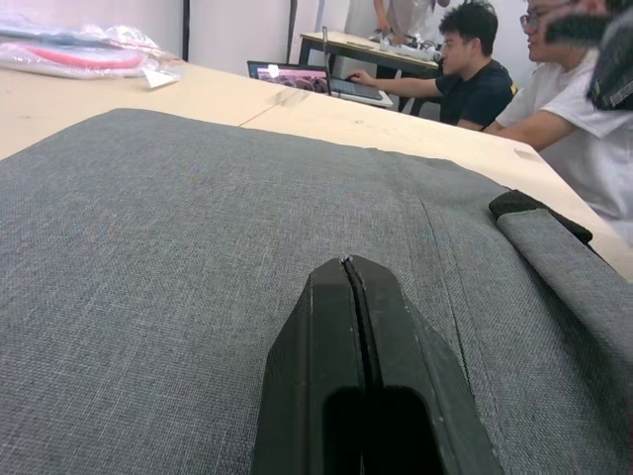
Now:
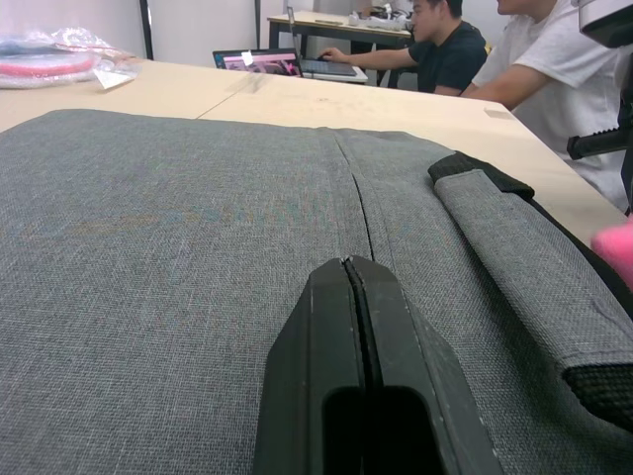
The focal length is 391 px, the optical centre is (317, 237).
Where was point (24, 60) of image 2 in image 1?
[77, 52]
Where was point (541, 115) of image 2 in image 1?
[562, 160]
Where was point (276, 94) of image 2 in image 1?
[313, 111]
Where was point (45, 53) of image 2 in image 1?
[96, 47]
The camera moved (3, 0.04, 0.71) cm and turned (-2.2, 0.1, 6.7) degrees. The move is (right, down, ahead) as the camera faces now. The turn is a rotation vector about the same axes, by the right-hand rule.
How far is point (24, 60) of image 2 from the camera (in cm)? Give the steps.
Same point in image 1: (77, 52)
Lens distortion: small
Corrected for the turn = (77, 52) rotated by (2.2, -0.1, -6.7) degrees = (51, 63)
Disparity in x = 51 - 24 = 27 px
Pixels from centre = 51 - 317 = -266 px
Depth = (focal length * move right - pixels from centre * move ahead) / disparity = (391 * 3 - (-266) * 0.71) / 27 = (1173 - (-188.86)) / 27 = 1361.86 / 27 = 50.4 cm
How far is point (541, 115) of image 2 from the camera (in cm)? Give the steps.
Same point in image 1: (562, 160)
Lens distortion: small
Corrected for the turn = (562, 160) rotated by (2.2, -0.1, -6.7) degrees = (552, 116)
Disparity in x = 552 - 541 = 11 px
Pixels from centre = 552 - 317 = 235 px
Depth = (focal length * move right - pixels from centre * move ahead) / disparity = (391 * 3 - 235 * 0.71) / 11 = (1173 - 166.85) / 11 = 1006.15 / 11 = 91.5 cm
